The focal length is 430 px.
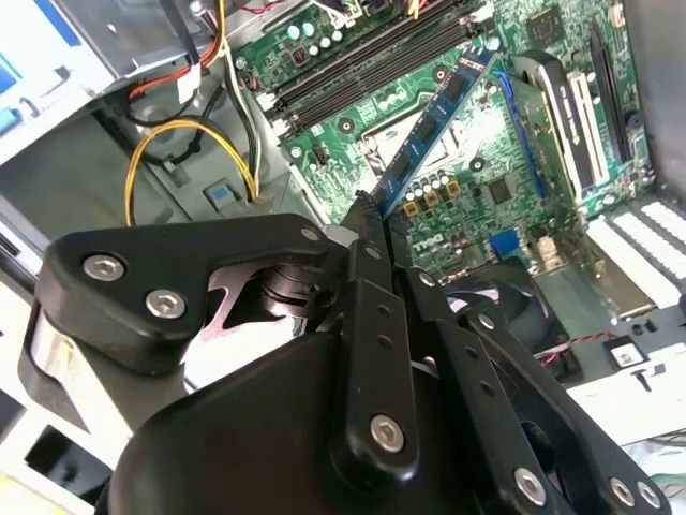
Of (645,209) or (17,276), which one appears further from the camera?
(645,209)

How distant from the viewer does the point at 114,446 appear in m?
0.067

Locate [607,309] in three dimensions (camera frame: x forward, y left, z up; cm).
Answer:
(27.8, -17.5, -3.6)

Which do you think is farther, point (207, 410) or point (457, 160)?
point (457, 160)

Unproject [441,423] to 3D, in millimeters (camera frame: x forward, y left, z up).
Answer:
(79, -19, -31)

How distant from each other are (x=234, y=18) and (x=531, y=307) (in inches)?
10.73

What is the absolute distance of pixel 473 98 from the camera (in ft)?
0.991

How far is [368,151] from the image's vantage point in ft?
1.053

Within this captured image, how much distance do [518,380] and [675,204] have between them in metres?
0.306

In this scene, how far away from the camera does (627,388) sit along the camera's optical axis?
23.2 centimetres

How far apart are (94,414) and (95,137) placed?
0.288 meters

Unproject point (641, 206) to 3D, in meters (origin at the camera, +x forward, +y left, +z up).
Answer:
(0.333, -0.238, 0.039)

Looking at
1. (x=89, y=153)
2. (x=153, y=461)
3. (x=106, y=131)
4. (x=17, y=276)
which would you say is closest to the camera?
(x=153, y=461)

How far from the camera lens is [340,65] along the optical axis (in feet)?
0.938

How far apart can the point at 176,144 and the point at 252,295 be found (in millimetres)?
266

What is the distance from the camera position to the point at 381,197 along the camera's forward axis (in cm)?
16.7

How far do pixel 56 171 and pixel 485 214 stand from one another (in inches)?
12.01

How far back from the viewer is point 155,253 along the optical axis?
0.269 ft

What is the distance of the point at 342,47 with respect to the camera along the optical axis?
0.281 m

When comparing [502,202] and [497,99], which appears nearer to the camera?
[497,99]

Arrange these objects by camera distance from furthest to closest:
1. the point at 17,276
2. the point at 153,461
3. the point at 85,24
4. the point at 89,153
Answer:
the point at 89,153 > the point at 17,276 > the point at 85,24 > the point at 153,461

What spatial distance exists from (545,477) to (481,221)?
12.00 inches

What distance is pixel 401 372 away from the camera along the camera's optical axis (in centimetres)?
7.7
